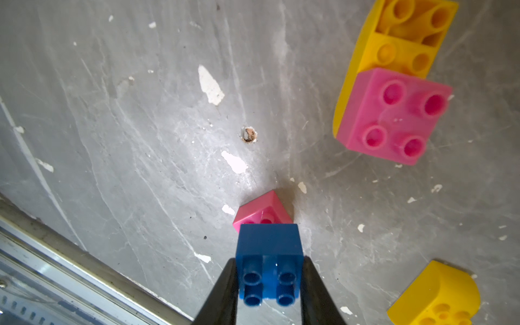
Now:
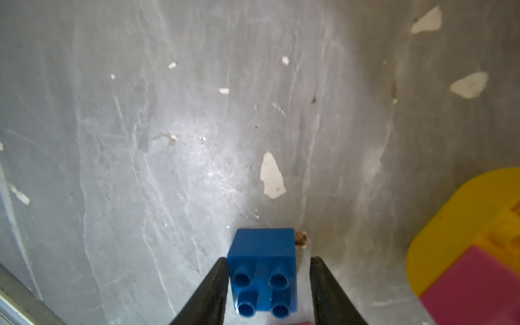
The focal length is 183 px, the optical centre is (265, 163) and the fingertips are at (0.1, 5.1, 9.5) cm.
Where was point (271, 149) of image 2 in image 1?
[201, 62]
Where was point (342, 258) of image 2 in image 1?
[287, 141]
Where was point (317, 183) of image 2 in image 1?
[244, 79]
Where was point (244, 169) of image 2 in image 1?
[188, 87]
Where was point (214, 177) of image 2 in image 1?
[169, 101]
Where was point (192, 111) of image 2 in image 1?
[136, 51]
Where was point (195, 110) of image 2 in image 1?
[138, 49]
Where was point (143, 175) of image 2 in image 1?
[120, 118]
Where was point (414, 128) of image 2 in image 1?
[302, 2]
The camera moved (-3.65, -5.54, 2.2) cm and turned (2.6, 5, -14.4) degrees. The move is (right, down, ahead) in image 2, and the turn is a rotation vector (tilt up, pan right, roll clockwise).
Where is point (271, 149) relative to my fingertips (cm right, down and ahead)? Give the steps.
Match in image 1: (201, 62)
Lens distortion: small
Without the rotation = (201, 62) rotated by (-2.6, -5, 14.4) degrees = (211, 55)
Parallax in y = 55 - 149 = -94 px
Pixels from centre = 55 - 163 = -108 px
Depth = (focal length · move down - pixels from centre · move ahead) / parallax = (183 · (-5.54) - (-108) · 2.2) / (-94) = (-1013.82 - (-237.6)) / (-94) = -776.22 / (-94) = 8.3 cm
Right of the camera = (x - centre x) · depth / focal length = (271 - 265) · 8.3 / 183 = 0.3 cm
Down from the camera = (y - centre y) · depth / focal length = (149 - 163) · 8.3 / 183 = -0.6 cm
From the fingertips = (right, down, depth) - fingertips = (0.3, -0.6, 8.3) - (0.1, 5.1, 9.5) = (0.2, -5.7, -1.2) cm
Between the fingers? no
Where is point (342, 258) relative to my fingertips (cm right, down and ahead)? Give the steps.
Match in image 1: (287, 141)
Lens distortion: small, but non-square pixels can throw off triangulation
Estimated depth ≈ 10.2 cm
Right of the camera ≈ 4.2 cm
Down from the camera ≈ 4.9 cm
From the fingertips = (right, down, depth) - fingertips = (4.2, 4.9, 10.2) - (0.1, 5.1, 9.5) = (4.1, -0.2, 0.7) cm
Between the fingers? maybe
